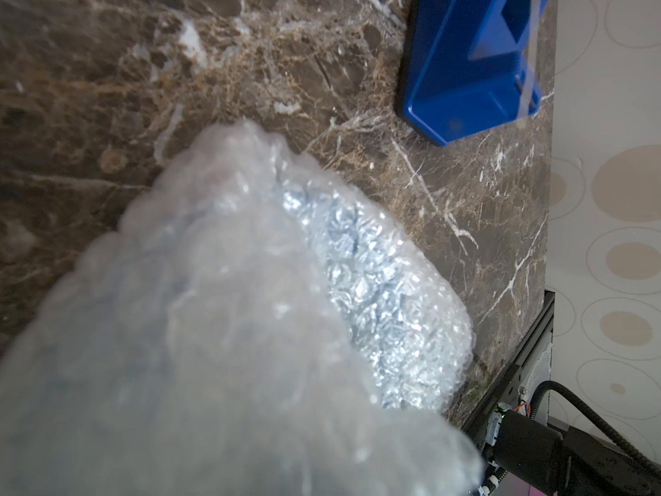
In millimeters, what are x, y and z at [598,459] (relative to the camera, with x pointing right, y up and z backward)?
(252, -188, -288)

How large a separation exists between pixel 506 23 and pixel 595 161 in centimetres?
44.2

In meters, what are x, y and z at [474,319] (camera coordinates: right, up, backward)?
(0.155, -0.073, -0.321)

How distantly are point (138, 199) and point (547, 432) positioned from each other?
44.0 centimetres

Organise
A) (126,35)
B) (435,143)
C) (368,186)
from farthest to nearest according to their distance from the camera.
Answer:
(435,143) → (368,186) → (126,35)

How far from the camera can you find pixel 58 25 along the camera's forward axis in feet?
0.256

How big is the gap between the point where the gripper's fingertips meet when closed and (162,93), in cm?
11.8

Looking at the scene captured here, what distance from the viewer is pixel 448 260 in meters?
0.266

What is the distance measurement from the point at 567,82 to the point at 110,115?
0.627 meters

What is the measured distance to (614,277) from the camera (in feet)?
1.675

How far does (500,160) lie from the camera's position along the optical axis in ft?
1.068

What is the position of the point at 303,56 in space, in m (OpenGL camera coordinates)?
(-0.014, 0.090, -0.139)

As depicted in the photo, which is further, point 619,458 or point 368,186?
point 619,458

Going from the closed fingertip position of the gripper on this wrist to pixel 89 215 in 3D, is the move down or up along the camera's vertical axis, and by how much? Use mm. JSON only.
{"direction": "up", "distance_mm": 61}

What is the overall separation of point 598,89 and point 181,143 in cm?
61.0

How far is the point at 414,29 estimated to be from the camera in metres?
0.189

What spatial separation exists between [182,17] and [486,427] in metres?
0.455

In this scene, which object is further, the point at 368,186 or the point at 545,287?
the point at 545,287

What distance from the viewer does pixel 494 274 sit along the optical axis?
348mm

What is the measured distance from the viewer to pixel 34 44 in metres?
0.075

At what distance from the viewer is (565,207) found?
1.715 ft

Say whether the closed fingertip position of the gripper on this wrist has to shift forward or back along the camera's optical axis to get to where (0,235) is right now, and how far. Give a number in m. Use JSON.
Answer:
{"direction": "back", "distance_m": 0.022}

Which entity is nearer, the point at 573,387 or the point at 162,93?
the point at 162,93

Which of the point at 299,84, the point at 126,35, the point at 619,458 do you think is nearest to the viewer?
the point at 126,35

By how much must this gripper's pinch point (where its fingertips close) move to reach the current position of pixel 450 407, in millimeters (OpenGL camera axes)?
(131, -104, -206)

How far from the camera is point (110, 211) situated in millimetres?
91

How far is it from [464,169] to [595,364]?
54.1cm
